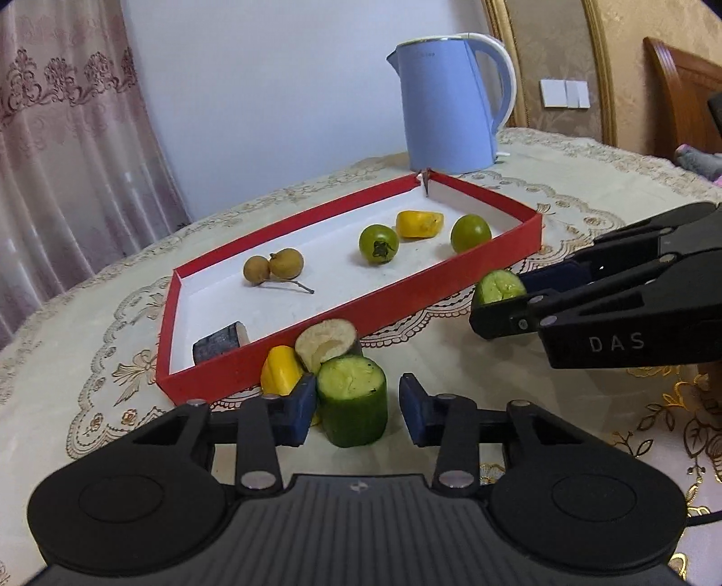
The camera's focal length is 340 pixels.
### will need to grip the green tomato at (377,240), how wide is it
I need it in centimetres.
roughly 3.3 cm

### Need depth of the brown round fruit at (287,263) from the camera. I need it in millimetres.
It's 295 mm away.

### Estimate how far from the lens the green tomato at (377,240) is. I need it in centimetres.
Its depth is about 27.9 cm.

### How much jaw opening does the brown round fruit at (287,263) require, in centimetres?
My estimate is 3.2 cm.

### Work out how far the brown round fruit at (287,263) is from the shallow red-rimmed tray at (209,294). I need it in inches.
About 3.9 in, straight-line.

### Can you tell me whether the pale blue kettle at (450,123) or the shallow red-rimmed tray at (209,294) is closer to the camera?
It's the shallow red-rimmed tray.

